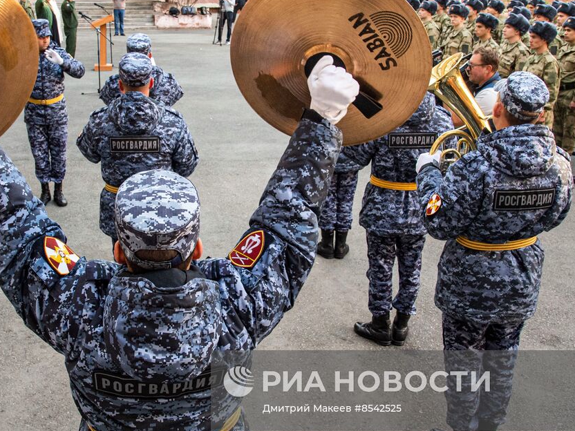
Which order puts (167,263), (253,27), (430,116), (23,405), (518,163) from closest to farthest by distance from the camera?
(167,263), (253,27), (518,163), (23,405), (430,116)

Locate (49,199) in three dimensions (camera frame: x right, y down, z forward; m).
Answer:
(-2.94, -0.19, 7.55)

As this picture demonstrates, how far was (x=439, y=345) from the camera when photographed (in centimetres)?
513

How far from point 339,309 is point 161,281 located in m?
3.96

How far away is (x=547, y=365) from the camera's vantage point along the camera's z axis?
4931 millimetres

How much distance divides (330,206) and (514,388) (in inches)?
96.2

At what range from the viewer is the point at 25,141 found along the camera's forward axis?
10048mm

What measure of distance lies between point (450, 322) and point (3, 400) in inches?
114

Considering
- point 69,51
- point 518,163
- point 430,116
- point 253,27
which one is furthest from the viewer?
point 69,51

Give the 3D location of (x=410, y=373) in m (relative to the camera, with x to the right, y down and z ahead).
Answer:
(0.86, 1.12, 4.72)

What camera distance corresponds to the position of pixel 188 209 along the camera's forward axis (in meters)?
1.75

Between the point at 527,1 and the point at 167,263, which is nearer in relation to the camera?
the point at 167,263

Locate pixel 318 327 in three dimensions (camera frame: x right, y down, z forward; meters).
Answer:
(0.24, 0.90, 5.23)

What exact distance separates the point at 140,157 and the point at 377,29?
2.80m

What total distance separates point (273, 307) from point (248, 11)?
3.64 ft

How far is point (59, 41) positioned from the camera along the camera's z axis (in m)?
17.2

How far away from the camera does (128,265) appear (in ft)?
5.93

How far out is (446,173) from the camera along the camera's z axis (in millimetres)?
3595

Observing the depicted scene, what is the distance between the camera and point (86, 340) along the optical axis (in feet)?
5.94

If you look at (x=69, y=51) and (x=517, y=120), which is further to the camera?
(x=69, y=51)

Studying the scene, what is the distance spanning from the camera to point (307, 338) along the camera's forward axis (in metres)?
5.06

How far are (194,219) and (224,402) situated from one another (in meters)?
0.65

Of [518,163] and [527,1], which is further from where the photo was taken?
[527,1]
